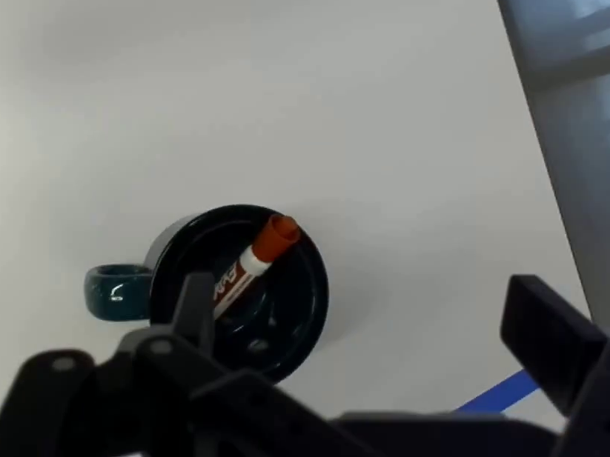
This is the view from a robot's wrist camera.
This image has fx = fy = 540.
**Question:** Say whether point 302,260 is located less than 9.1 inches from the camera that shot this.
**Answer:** No.

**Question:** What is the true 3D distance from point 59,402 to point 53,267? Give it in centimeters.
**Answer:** 27.7 centimeters.

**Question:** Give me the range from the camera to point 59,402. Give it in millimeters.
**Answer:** 92 millimeters.

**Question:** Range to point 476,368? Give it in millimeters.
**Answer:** 468 millimeters.

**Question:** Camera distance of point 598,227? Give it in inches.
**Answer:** 59.6 inches.

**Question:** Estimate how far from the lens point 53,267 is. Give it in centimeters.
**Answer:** 34.1 centimeters.

